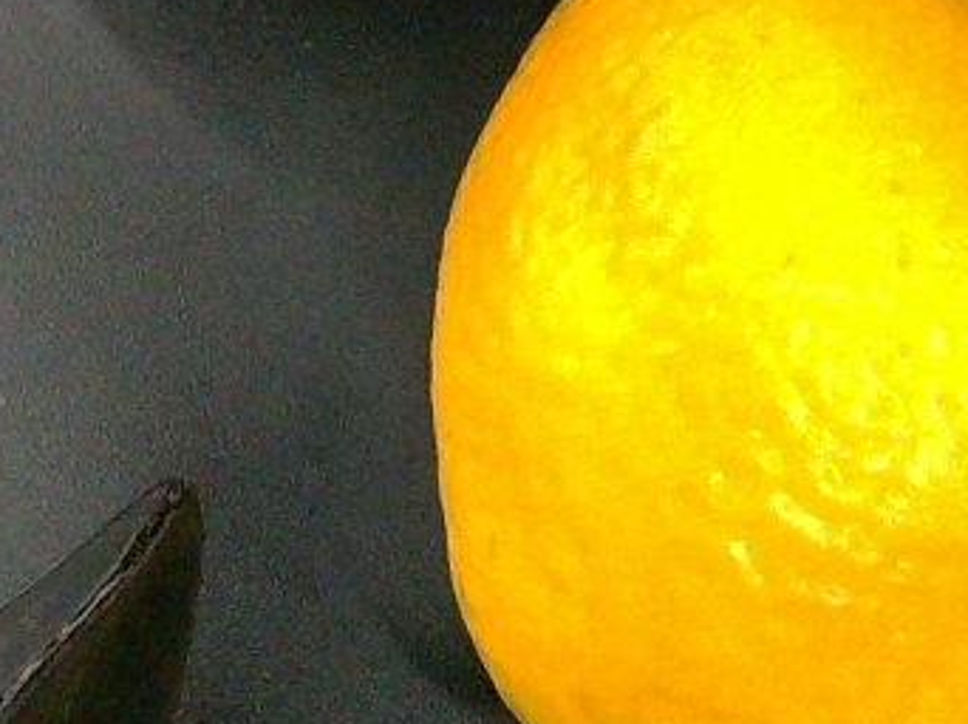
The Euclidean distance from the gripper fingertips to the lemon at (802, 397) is 1 in.
